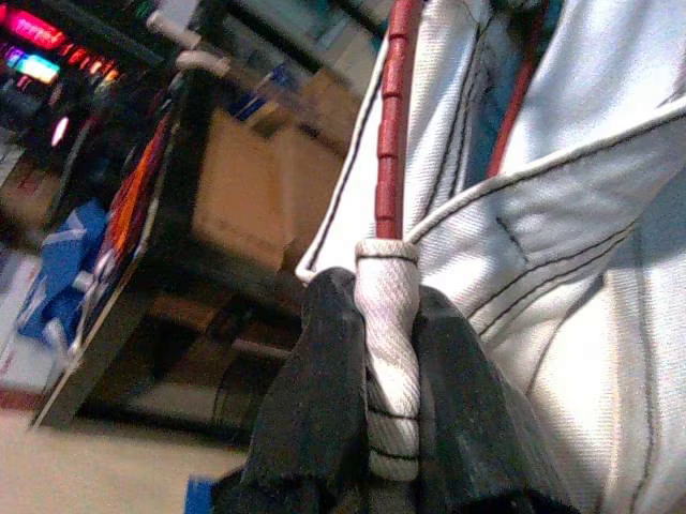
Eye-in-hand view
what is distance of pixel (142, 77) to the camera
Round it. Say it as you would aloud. One hundred three centimetres
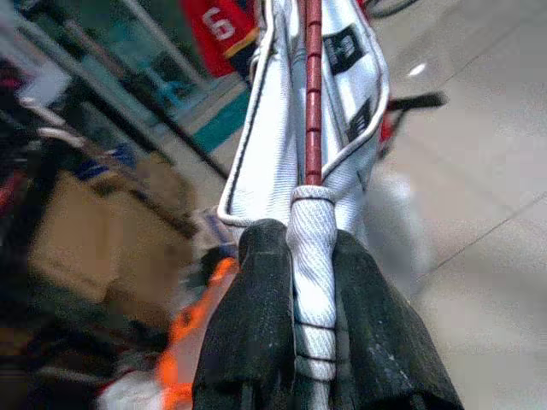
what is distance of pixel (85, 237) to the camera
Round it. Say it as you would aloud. Ninety-seven centimetres
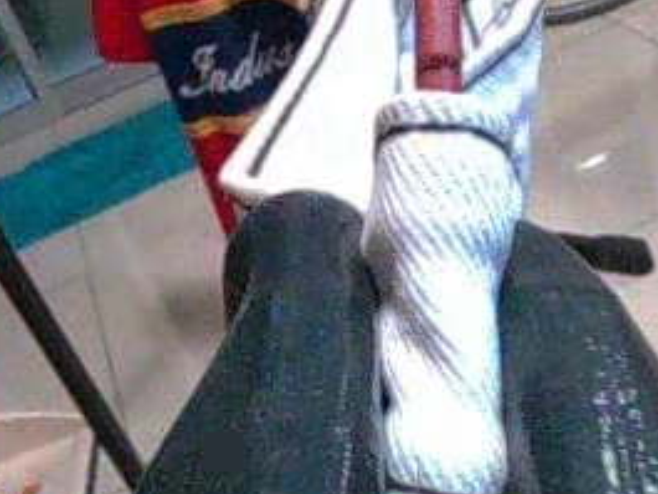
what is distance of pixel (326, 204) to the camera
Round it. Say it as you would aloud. Nine centimetres
